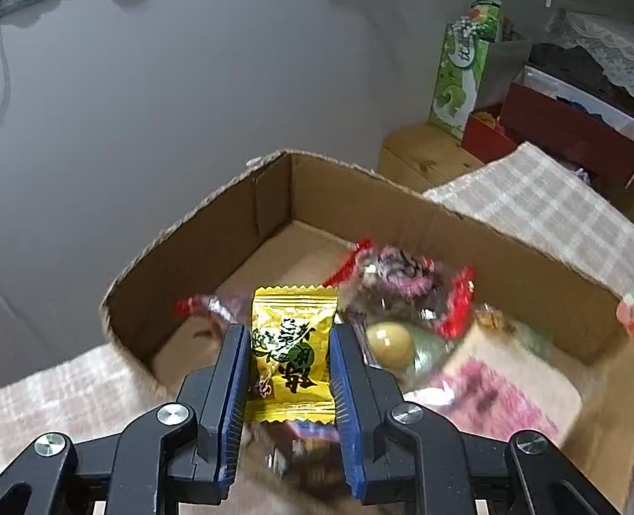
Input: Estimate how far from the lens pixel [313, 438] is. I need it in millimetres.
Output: 150
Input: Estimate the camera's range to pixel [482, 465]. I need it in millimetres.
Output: 68
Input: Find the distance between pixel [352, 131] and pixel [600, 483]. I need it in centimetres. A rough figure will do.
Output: 74
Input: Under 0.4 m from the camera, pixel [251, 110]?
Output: No.
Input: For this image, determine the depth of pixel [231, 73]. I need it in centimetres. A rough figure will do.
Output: 56
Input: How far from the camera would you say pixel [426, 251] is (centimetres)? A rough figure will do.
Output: 26
